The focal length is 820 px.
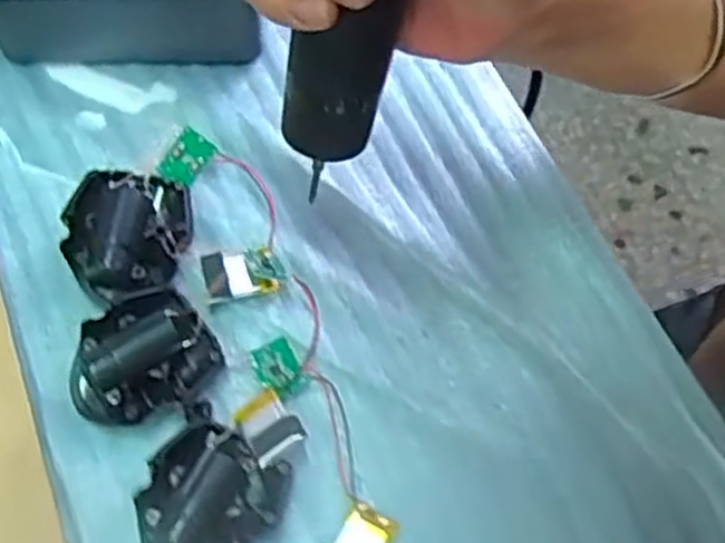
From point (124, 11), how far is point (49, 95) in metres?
0.06

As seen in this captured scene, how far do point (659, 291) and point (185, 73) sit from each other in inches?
36.62

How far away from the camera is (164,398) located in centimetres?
33.0

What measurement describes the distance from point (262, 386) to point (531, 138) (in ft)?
0.58

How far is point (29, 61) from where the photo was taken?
40.0cm

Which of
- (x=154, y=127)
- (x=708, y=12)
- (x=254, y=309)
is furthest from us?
(x=154, y=127)

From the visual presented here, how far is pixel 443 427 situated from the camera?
0.34 m

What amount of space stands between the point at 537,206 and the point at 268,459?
170mm

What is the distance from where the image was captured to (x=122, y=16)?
1.237 ft

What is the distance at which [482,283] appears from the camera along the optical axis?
36.2cm

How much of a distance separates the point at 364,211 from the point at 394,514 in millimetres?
134

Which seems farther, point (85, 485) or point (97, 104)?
point (97, 104)

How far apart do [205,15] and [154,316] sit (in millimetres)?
145

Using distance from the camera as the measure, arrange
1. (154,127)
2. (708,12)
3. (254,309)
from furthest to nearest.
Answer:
(154,127), (254,309), (708,12)

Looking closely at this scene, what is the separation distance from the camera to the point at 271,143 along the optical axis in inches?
15.18

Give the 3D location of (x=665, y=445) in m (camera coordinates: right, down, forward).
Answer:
(0.118, 0.068, 0.328)

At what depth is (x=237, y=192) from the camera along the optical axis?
37.6 cm

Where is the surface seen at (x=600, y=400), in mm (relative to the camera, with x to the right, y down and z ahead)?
(96, 52, 337)

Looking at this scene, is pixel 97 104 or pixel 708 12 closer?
pixel 708 12

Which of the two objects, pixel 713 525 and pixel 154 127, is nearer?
pixel 713 525

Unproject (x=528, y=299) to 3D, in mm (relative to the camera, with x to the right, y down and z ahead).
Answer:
(71, 12, 359)

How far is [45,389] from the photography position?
0.34 metres

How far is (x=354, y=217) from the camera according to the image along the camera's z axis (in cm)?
37.4
